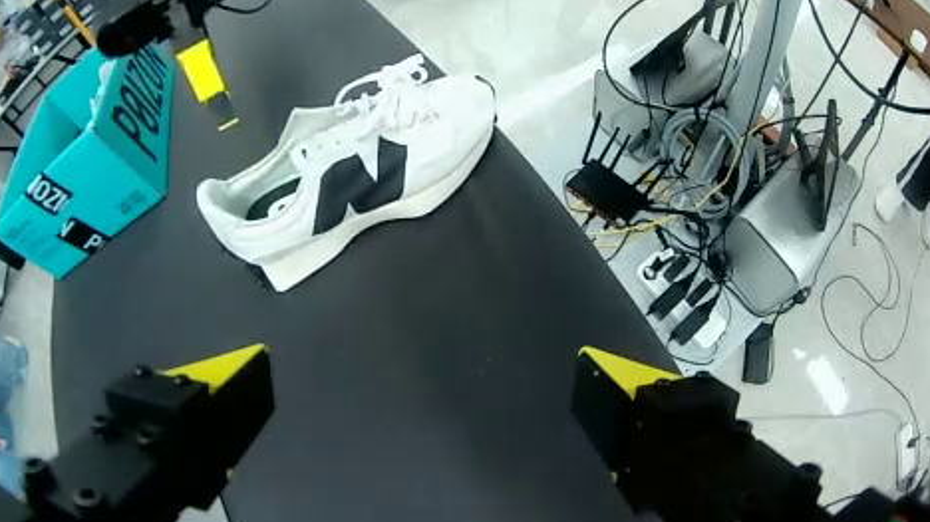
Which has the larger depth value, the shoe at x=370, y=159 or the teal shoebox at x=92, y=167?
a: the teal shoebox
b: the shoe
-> a
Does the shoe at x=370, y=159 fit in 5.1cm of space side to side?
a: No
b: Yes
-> a
